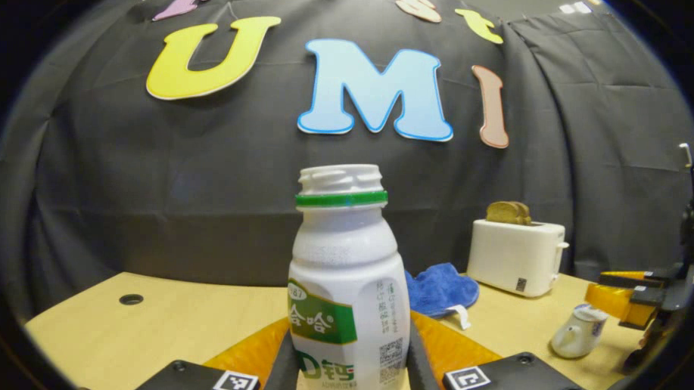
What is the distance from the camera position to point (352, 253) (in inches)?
3.37

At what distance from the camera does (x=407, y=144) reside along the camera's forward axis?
1.767 ft

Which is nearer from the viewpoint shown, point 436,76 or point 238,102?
point 238,102

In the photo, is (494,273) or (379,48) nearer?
(494,273)

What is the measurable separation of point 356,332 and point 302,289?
29 mm

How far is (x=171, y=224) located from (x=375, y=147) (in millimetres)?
485

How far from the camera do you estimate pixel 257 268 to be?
0.467 meters

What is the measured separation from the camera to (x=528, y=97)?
0.695 meters

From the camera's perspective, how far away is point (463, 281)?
41.3 cm

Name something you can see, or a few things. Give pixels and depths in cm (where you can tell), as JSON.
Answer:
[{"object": "teapot", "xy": [576, 332]}, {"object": "table", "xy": [164, 325], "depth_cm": 25.5}]

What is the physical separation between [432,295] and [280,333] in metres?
0.334

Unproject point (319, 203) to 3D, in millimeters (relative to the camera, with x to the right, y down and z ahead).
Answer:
(-10, 4, 90)

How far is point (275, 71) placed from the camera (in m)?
0.467

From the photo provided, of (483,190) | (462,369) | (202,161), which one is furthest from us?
(483,190)

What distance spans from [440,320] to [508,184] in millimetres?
533

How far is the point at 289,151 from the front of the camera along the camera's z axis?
1.557 feet

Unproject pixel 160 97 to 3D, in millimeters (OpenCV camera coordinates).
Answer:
(-430, -267, 394)

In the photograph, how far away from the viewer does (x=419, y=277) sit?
471 mm
